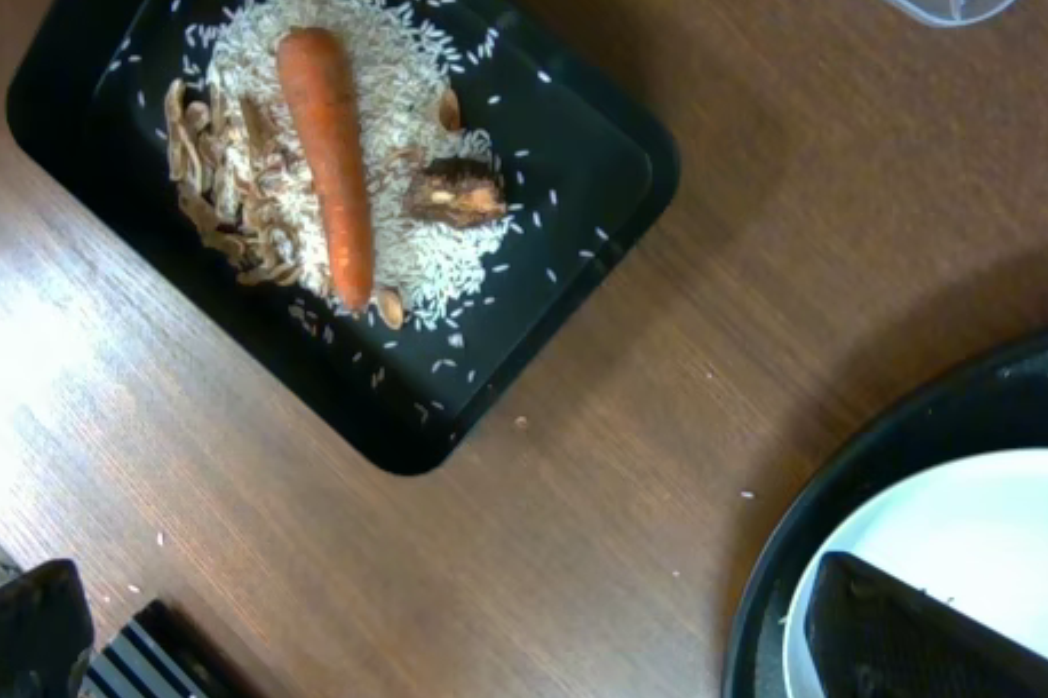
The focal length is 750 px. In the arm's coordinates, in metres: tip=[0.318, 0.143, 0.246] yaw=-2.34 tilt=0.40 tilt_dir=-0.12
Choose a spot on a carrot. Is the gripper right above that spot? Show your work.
Carrot: pixel (312, 65)
Going straight down, the gripper lands at: (590, 334)
Offset right in the picture ≈ -0.119 m
Offset up in the picture ≈ 0.116 m
Picture right, in the arm's axes = (cos(yaw), sin(yaw)) = (cos(-2.34), sin(-2.34)) = (-0.696, -0.718)
Picture up, in the arm's axes = (-sin(yaw), cos(yaw)) = (0.718, -0.696)
Move = offset right × picture right + offset up × picture up = -0.119 × (-0.696, -0.718) + 0.116 × (0.718, -0.696) = (0.166, 0.005) m
Target = tip + move = (0.318, 0.143) + (0.166, 0.005) = (0.484, 0.148) m
Length of the move = √(0.166² + 0.005²) = 0.166 m
Lined up (within 0.02 m)? 0.166 ≥ 0.02, so no
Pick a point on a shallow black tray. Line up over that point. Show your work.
Shallow black tray: pixel (110, 49)
Going straight down, the gripper lands at: (590, 334)
Offset right in the picture ≈ -0.242 m
Offset up in the picture ≈ 0.135 m
Picture right, in the arm's axes = (cos(yaw), sin(yaw)) = (cos(-2.34), sin(-2.34)) = (-0.696, -0.718)
Picture up, in the arm's axes = (-sin(yaw), cos(yaw)) = (0.718, -0.696)
Move = offset right × picture right + offset up × picture up = -0.242 × (-0.696, -0.718) + 0.135 × (0.718, -0.696) = (0.265, 0.080) m
Target = tip + move = (0.318, 0.143) + (0.265, 0.080) = (0.583, 0.223) m
Length of the move = √(0.265² + 0.080²) = 0.277 m
Lined up already (within 0.02 m)? 0.277 ≥ 0.02, so no
